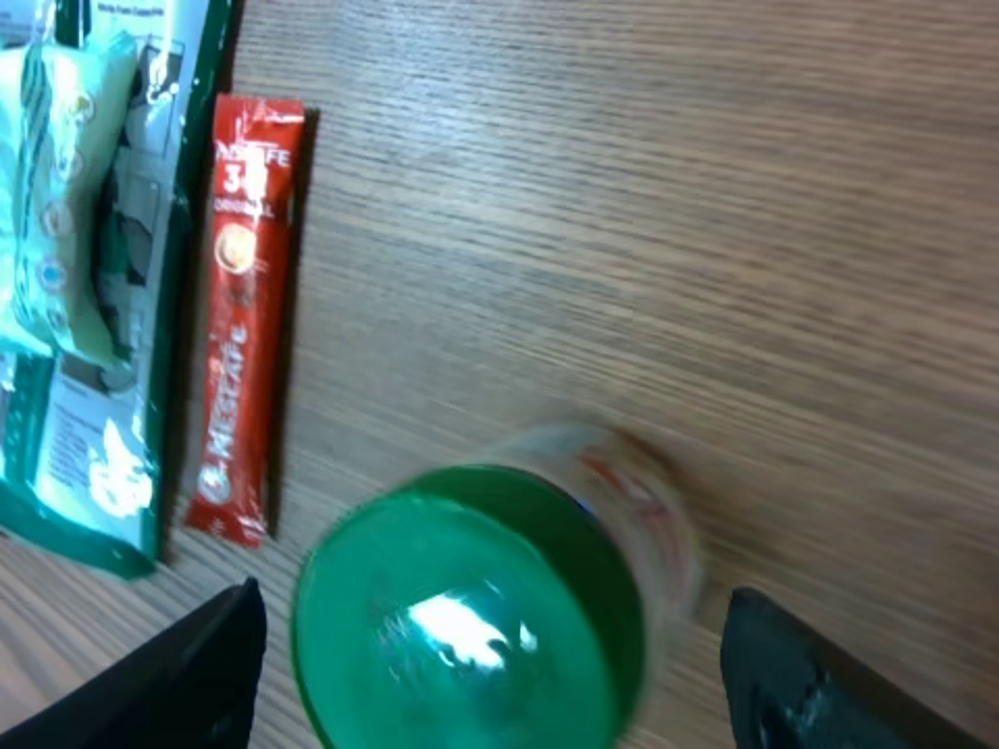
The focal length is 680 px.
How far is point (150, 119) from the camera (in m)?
0.234
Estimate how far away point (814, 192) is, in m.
0.159
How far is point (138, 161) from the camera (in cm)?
23.8
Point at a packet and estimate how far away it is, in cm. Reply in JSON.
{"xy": [257, 123], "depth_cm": 22.2}
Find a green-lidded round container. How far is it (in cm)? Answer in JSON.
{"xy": [473, 621], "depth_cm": 10.9}
